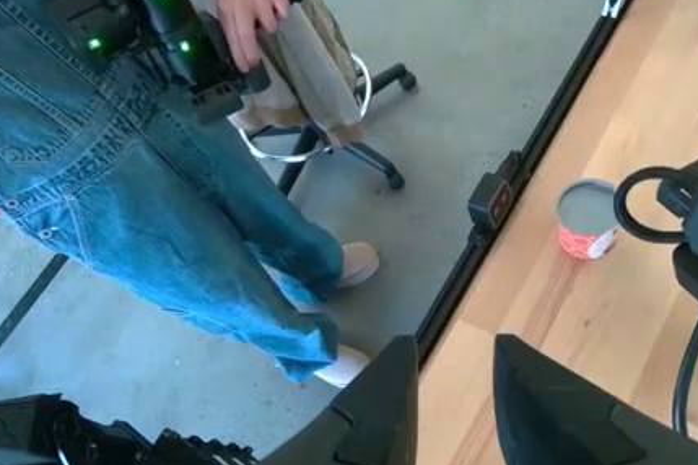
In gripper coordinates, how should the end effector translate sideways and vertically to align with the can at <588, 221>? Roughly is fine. 17cm to the right, 8cm down.
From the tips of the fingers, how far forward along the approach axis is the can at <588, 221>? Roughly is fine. About 40cm.
